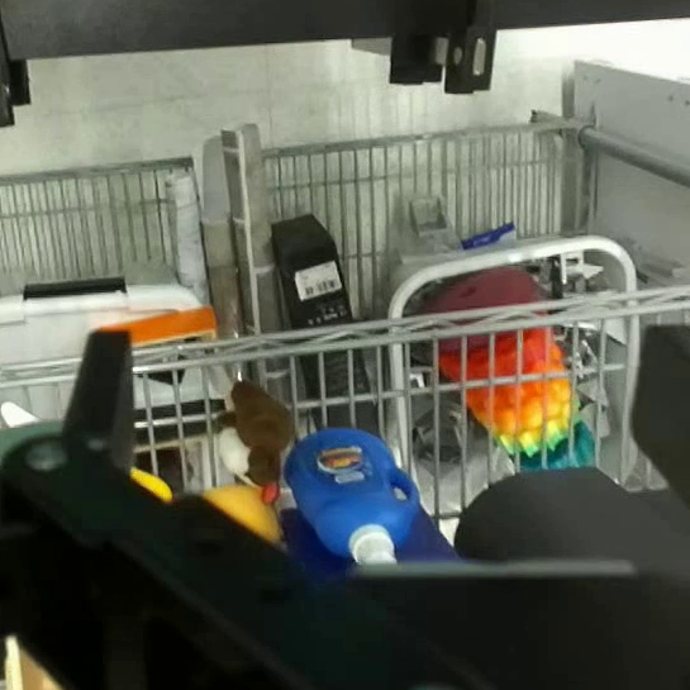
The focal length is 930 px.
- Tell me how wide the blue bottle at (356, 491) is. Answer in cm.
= 6.8
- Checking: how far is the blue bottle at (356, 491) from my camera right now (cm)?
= 57.3
